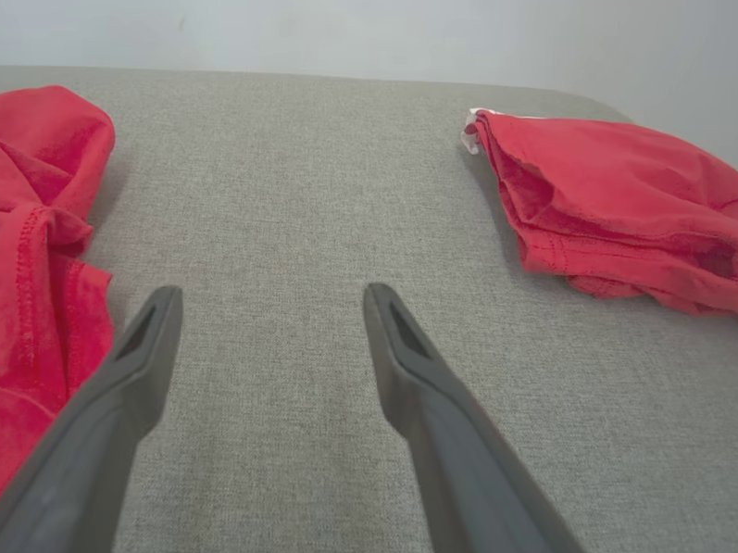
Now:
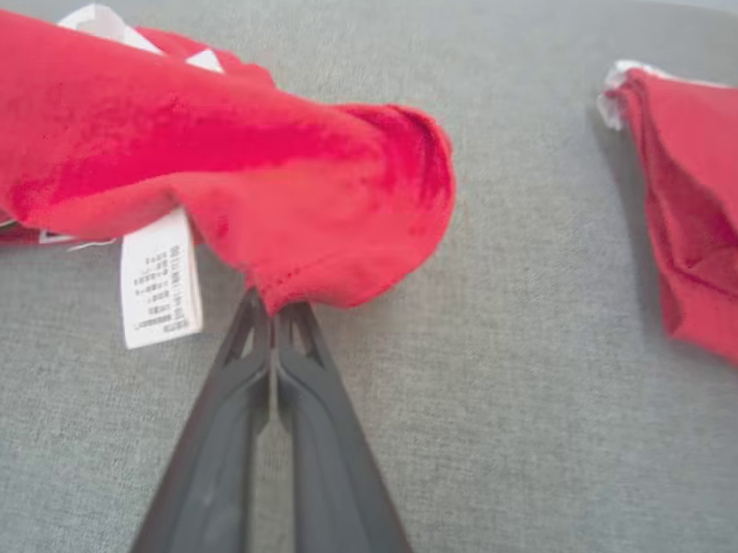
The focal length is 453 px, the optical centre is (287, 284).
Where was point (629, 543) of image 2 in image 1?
[520, 414]
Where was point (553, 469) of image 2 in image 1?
[454, 367]
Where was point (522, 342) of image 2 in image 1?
[421, 285]
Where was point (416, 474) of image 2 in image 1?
[349, 378]
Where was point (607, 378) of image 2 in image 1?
[488, 305]
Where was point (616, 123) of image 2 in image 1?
[476, 150]
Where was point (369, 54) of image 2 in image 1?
[292, 115]
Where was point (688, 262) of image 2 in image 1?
[528, 216]
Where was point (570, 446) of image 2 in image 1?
[466, 351]
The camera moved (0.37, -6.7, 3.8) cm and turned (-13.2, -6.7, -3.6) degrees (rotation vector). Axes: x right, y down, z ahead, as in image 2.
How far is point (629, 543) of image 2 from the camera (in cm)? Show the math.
Same point in image 1: (520, 414)
Lens distortion: too large to triangulate
Depth ~ 14.3 cm
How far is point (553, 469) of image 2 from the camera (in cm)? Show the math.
Same point in image 1: (454, 367)
Lens distortion: small
Corrected for the turn = (454, 367) rotated by (13.2, 6.7, 3.6) degrees = (511, 276)
Shift in y = 276 - 469 = -193 px
Pixels from centre = 276 - 284 = -8 px
Depth = (focal length * move down - pixels from centre * move ahead) / shift = (453 * (-6.7) - (-8) * 3.8) / (-193) = (-3035.1 - (-30.4)) / (-193) = -3004.7 / (-193) = 15.6 cm
